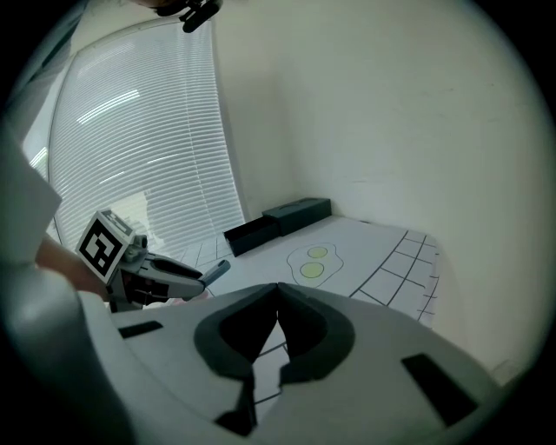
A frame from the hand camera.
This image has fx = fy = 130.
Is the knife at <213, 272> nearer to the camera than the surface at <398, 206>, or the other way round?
knife at <213, 272>

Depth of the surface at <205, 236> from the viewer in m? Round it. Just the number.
0.56

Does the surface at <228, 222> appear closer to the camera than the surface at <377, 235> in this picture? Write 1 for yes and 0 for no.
0

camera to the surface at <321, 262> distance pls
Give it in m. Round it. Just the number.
0.26

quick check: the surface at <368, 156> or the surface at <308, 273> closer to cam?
surface at <308, 273>

